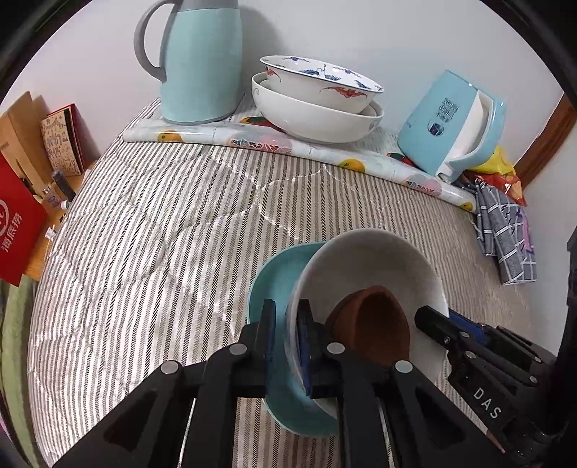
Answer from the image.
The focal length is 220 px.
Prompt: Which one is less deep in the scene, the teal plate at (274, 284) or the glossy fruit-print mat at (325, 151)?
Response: the teal plate

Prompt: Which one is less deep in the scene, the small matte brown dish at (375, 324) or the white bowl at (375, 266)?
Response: the small matte brown dish

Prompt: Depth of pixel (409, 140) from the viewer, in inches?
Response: 12 inches

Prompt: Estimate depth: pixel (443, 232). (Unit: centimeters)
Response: 27 centimeters

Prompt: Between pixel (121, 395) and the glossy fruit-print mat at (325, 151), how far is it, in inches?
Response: 14 inches

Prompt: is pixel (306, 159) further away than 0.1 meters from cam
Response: yes

